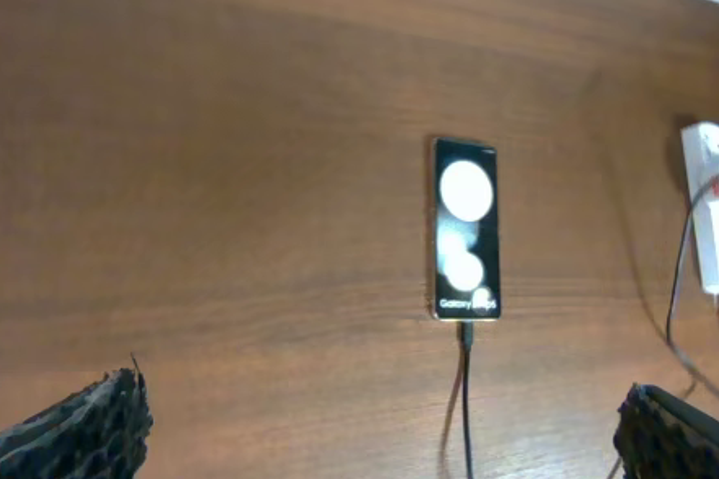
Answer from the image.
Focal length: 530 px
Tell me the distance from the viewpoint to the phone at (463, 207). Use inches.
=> Somewhere near 19.2 in.
